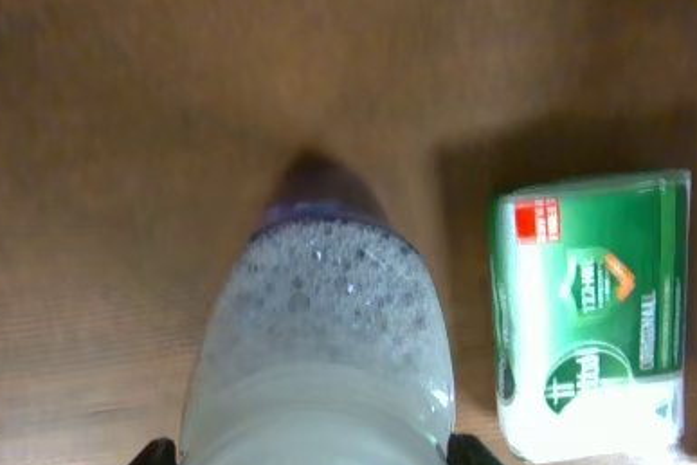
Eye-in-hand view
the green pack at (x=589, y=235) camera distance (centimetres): 16.9
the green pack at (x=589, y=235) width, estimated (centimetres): 5.6
